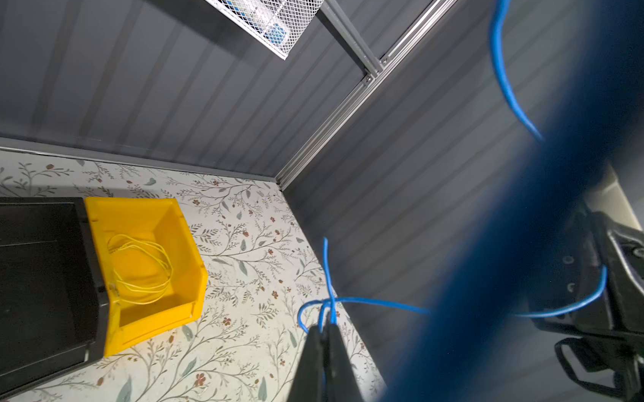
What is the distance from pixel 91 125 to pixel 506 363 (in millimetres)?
942

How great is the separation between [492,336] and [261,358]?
1.656ft

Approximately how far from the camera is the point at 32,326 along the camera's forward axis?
0.950 ft

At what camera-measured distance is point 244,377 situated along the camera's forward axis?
42.1 cm

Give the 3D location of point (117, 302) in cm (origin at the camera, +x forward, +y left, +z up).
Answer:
(29.3, 23.2, -10.7)

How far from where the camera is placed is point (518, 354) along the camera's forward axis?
1.826 feet

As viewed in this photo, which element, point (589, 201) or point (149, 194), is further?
point (149, 194)

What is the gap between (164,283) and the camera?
382 mm

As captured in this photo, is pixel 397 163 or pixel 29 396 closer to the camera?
pixel 29 396

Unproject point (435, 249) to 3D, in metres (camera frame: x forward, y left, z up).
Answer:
(0.648, -0.288, -0.113)

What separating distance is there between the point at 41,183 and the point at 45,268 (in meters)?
0.136

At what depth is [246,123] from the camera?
2.097ft

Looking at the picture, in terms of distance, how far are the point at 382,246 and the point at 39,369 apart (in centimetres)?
64.9

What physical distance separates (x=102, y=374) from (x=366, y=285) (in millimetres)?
587

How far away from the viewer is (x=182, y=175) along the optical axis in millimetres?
582

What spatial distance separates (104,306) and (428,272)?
636mm

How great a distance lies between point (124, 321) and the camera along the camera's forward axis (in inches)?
13.66

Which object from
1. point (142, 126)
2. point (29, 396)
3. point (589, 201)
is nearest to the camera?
point (589, 201)

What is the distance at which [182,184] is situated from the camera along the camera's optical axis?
566mm

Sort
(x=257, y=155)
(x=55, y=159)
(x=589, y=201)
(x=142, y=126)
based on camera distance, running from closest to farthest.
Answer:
(x=589, y=201) → (x=55, y=159) → (x=142, y=126) → (x=257, y=155)

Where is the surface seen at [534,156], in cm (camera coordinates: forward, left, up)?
(54.6, -45.6, 8.9)

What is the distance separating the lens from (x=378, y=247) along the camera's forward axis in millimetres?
731

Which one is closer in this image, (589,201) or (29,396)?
(589,201)
